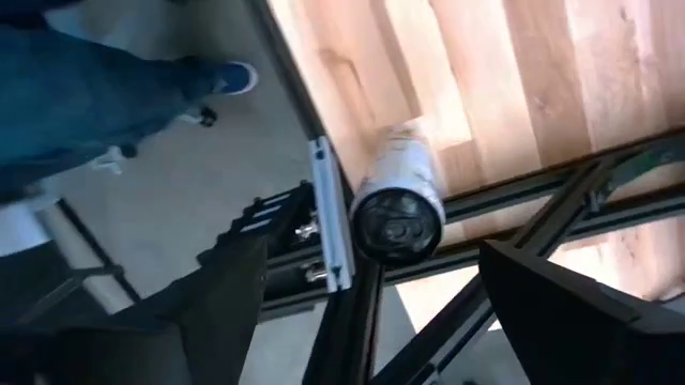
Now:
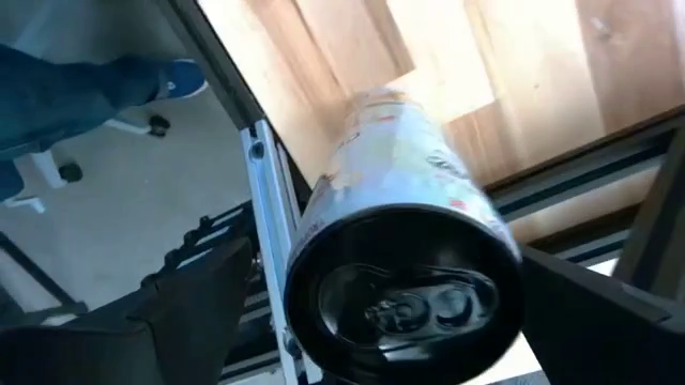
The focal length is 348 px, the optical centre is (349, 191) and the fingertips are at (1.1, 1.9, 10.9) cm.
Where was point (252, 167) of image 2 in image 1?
[314, 165]
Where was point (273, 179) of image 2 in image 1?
[329, 174]
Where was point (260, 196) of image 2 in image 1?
[320, 183]
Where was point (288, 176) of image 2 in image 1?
[338, 174]
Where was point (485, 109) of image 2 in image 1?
[465, 144]
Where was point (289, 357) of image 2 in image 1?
[332, 276]
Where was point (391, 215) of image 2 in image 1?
[396, 191]
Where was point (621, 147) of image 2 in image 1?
[546, 176]
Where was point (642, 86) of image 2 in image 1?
[564, 140]
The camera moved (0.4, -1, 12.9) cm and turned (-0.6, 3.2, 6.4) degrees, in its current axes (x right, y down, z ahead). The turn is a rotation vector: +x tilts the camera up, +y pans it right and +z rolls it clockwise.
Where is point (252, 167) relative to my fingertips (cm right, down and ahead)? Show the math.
In image 1: (314, 165)
Lens distortion: small
With the camera's turn undone = (314, 165) rotated by (0.6, -3.2, -6.4) degrees = (291, 166)
Disparity in x = 291 - 252 = 39 px
Pixels from centre = 291 - 349 = -58 px
Depth = (focal length × move right - pixels from centre × move ahead) / disparity = (348 × 0.4 - (-58) × 12.9) / 39 = (139.2 - (-748.2)) / 39 = 887.4 / 39 = 22.8 cm
Right of the camera = (x - centre x) × depth / focal length = (252 - 349) × 22.8 / 348 = -6.4 cm
Down from the camera = (y - centre y) × depth / focal length = (167 - 191) × 22.8 / 348 = -1.6 cm
From the fingertips = (right, down, depth) - fingertips = (-6.4, -1.6, 22.8) - (1.1, 1.9, 10.9) = (-7.5, -3.5, 11.9) cm
Would the fingertips close on that exact spot? no
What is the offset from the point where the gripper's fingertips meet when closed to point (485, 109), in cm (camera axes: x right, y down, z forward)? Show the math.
In image 1: (465, 144)
Lens distortion: small
With the camera's turn undone = (465, 144) rotated by (0.6, -3.2, -6.4) degrees = (438, 130)
Disparity in x = 438 - 485 = -47 px
Pixels from centre = 438 - 349 = 89 px
Depth = (focal length × move right - pixels from centre × move ahead) / disparity = (348 × 0.4 - 89 × 12.9) / (-47) = (139.2 - 1148.1) / (-47) = -1008.9 / (-47) = 21.5 cm
Right of the camera = (x - centre x) × depth / focal length = (485 - 349) × 21.5 / 348 = 8.4 cm
Down from the camera = (y - centre y) × depth / focal length = (109 - 191) × 21.5 / 348 = -5.1 cm
From the fingertips = (right, down, depth) - fingertips = (8.4, -5.1, 21.5) - (1.1, 1.9, 10.9) = (7.3, -7.0, 10.6) cm
Would the fingertips close on that exact spot? no
